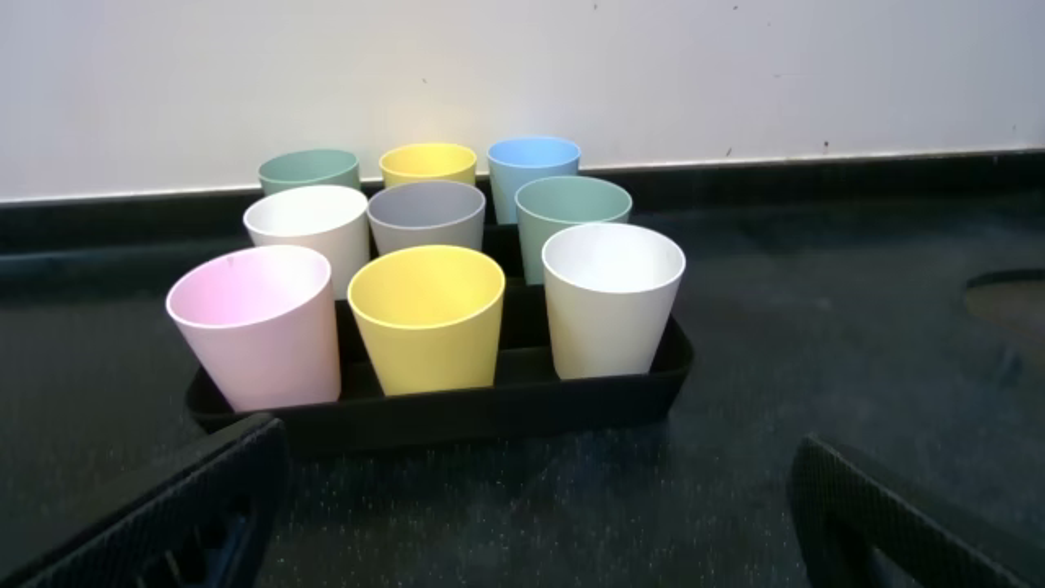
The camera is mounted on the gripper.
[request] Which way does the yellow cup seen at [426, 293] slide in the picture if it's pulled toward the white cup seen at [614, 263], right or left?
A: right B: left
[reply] A
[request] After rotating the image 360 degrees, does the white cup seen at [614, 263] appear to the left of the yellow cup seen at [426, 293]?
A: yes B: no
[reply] B
